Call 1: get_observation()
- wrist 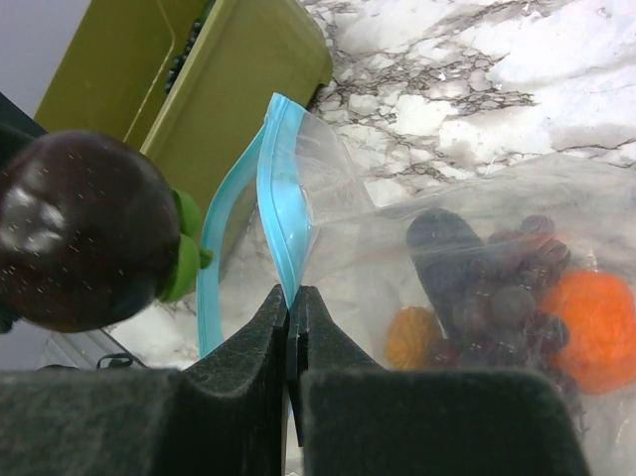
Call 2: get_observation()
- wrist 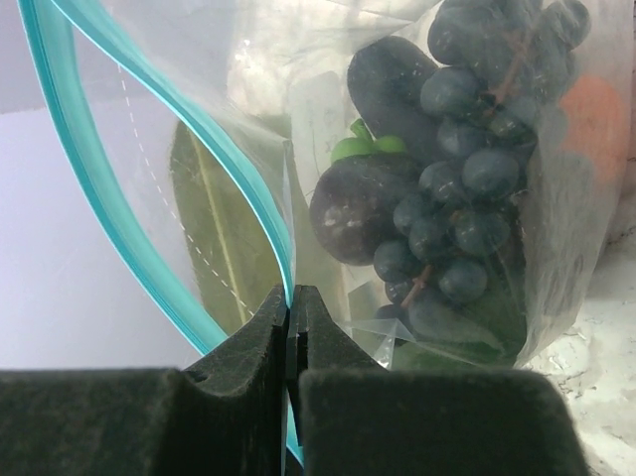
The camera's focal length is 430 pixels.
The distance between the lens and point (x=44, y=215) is 755 millimeters.
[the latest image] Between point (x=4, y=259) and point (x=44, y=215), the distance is 96 millimeters.
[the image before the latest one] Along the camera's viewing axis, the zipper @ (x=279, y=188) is 138 millimeters out.
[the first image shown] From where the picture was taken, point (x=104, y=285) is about 121 millimeters away.
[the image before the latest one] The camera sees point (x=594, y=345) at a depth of 260 millimeters.
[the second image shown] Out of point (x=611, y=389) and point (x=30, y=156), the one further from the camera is point (x=30, y=156).
